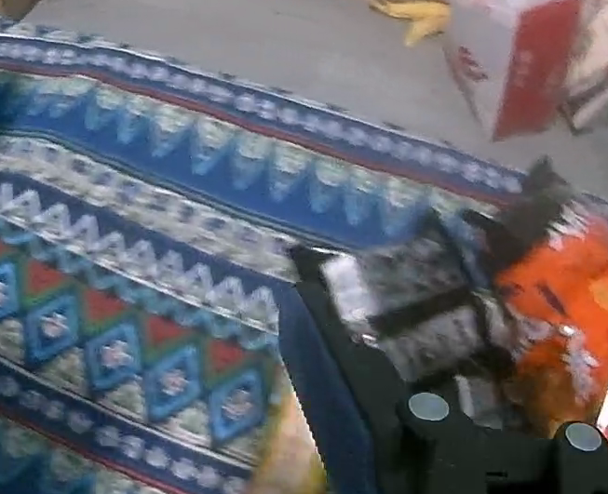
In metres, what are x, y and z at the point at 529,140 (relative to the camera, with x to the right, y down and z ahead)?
(0.350, -0.141, 0.818)

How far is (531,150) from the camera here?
0.81 meters

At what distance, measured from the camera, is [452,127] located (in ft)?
2.69

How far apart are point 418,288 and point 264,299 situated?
3.35 inches

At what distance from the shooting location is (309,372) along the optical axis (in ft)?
0.34

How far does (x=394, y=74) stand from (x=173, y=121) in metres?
0.59

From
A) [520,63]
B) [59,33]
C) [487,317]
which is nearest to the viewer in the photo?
[487,317]

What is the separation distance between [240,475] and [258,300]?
9.5 cm

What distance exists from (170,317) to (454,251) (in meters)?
0.15

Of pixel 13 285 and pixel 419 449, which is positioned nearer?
pixel 419 449

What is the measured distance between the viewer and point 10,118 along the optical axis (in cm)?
32.7

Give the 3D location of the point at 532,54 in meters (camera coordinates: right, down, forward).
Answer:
(0.296, -0.216, 0.647)

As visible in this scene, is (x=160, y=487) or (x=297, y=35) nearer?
(x=160, y=487)

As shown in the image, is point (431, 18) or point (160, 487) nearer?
point (160, 487)

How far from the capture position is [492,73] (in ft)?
2.27

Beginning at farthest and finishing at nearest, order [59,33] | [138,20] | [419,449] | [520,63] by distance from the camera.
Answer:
[138,20] > [520,63] > [59,33] > [419,449]

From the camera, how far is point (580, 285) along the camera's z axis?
0.857 feet

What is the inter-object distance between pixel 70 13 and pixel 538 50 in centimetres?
73.0

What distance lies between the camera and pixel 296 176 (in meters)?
0.33

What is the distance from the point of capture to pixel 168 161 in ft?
1.07

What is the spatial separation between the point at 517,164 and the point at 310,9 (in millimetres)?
408

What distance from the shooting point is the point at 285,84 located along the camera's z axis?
82.3cm

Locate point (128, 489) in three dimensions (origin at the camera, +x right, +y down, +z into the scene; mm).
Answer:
(-80, 127, 266)
